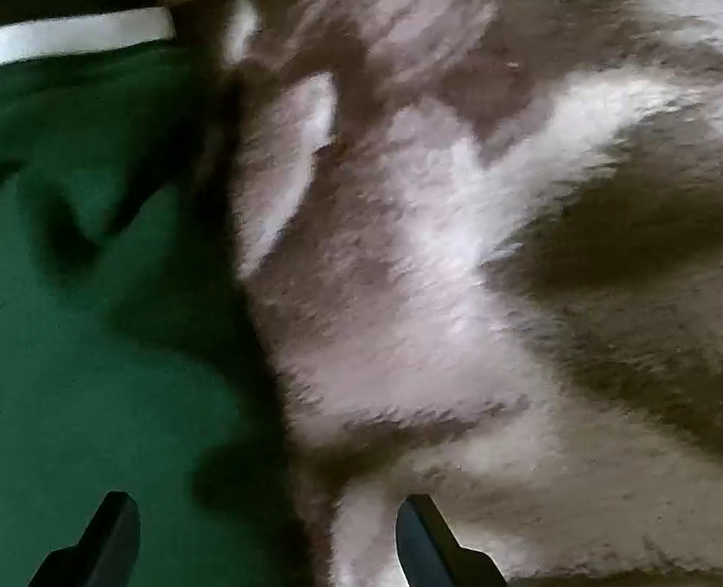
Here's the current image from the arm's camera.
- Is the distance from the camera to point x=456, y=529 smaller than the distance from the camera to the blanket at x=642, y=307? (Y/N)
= N.
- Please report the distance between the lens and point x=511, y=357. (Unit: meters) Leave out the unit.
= 0.17
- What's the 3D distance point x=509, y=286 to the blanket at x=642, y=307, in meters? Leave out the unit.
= 0.05
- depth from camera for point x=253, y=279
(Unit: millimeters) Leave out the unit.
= 213
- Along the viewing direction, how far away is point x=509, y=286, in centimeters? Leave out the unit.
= 17
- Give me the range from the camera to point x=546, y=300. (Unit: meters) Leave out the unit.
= 0.16
